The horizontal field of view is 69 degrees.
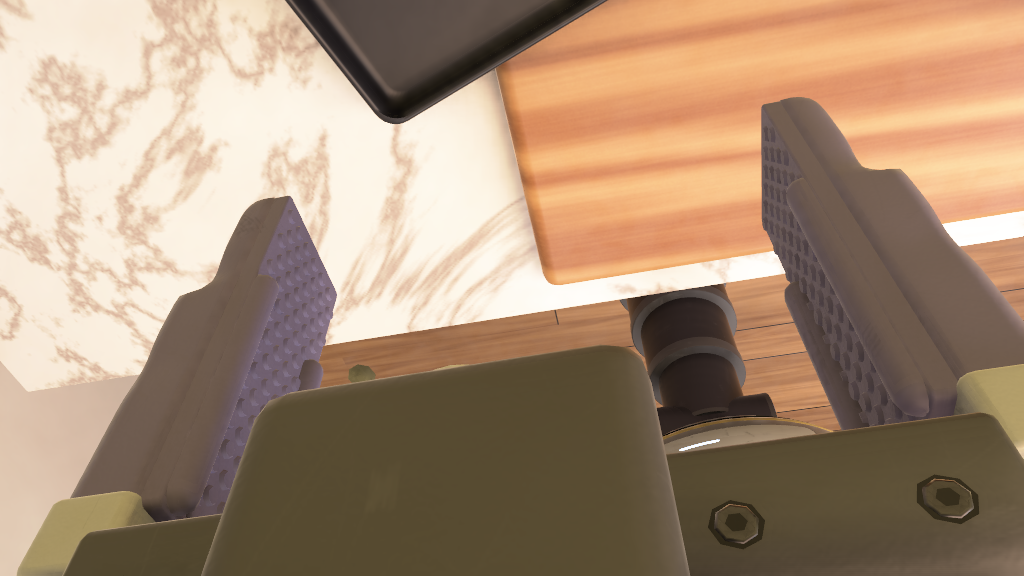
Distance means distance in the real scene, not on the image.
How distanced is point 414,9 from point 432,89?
0.049 m

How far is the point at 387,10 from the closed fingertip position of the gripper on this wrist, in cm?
34.6

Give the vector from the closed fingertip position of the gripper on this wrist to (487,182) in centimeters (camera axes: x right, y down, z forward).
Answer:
(-2.2, -6.3, 41.0)

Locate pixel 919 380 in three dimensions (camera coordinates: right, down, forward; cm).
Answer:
(4.7, 1.1, 8.7)

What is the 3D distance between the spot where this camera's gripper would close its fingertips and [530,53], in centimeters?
34.8

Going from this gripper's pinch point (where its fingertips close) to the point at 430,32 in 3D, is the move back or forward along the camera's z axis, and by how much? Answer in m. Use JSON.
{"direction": "forward", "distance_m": 0.308}

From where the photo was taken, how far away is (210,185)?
57.0cm

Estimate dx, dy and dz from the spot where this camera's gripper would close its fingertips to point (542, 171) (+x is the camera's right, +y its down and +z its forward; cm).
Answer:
(1.8, -6.6, 37.5)

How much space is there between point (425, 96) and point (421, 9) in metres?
0.052

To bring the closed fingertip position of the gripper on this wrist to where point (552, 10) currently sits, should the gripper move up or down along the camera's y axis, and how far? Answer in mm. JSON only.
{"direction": "up", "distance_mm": 151}

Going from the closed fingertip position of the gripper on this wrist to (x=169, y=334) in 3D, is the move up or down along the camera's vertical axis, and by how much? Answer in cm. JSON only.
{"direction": "down", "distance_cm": 2.5}

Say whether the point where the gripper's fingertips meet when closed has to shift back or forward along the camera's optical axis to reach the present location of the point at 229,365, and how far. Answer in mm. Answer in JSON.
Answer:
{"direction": "back", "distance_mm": 41}

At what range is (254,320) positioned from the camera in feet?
0.412

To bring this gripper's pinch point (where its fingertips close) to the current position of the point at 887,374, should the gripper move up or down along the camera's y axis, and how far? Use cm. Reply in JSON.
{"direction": "down", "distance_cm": 2.7}

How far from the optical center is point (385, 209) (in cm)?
58.2

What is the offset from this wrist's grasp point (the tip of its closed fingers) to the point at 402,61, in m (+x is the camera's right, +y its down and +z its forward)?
(-0.074, -0.128, 0.320)

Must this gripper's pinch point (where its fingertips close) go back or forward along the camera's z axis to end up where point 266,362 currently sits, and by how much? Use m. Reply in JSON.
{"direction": "back", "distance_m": 0.027}

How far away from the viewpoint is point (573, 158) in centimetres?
52.6

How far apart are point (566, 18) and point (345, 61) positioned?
0.450ft

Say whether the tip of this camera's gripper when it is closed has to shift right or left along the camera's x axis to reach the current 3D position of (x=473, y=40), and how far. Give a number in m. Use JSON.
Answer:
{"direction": "left", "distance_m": 0.028}
